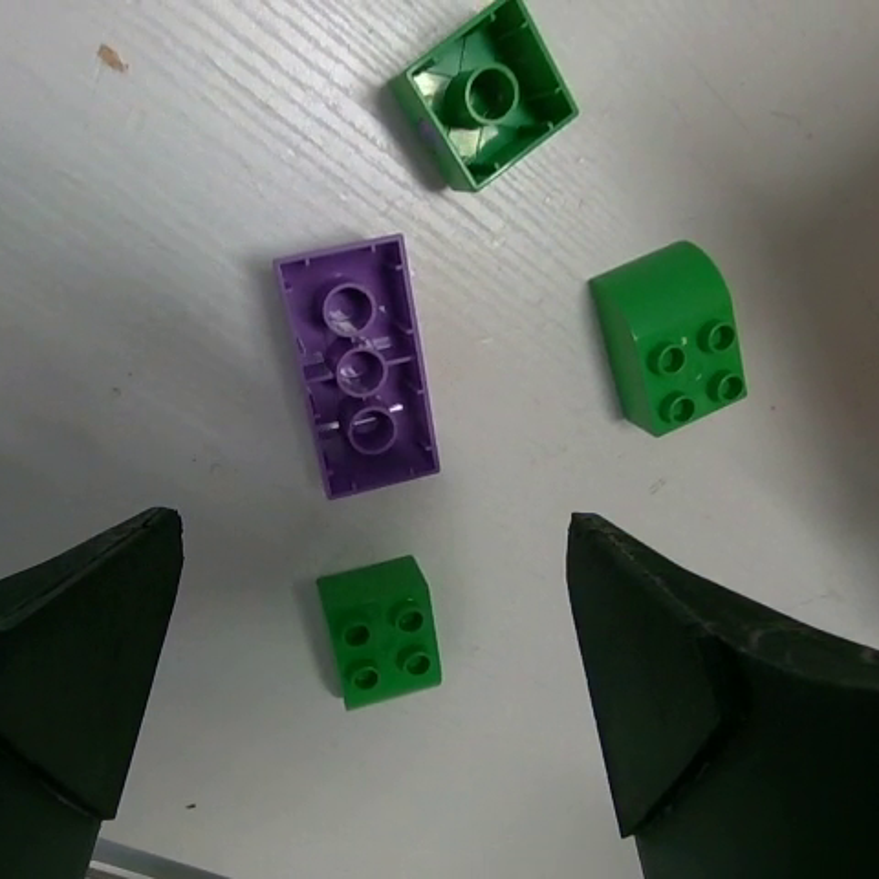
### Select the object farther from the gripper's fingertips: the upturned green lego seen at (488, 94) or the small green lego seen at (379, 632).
The upturned green lego.

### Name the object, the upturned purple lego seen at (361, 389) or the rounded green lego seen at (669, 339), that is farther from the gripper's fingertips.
The rounded green lego.

